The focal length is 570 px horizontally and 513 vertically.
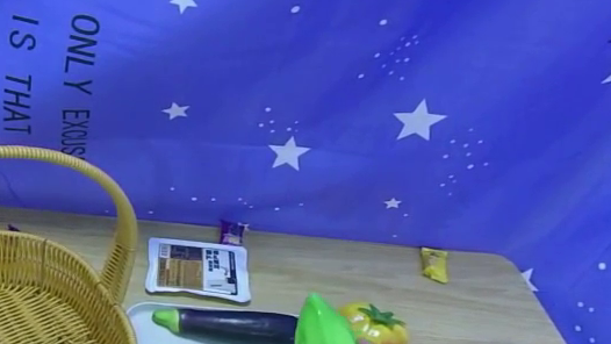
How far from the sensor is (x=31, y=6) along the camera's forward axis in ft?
1.611

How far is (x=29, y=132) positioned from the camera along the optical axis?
539mm

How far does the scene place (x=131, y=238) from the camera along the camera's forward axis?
1.478 ft

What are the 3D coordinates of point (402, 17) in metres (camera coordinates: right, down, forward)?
(0.077, -0.147, 0.577)

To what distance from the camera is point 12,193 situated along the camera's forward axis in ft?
2.097

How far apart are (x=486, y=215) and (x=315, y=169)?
23.9cm

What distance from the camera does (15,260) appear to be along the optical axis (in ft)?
1.796

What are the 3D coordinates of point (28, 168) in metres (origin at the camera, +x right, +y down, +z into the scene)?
(-0.311, -0.011, 0.612)

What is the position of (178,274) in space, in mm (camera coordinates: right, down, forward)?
(-141, 130, 647)

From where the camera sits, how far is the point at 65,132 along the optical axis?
0.562 meters

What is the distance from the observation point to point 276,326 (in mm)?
580

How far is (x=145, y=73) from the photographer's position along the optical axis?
0.536 m

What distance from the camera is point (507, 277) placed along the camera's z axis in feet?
2.791
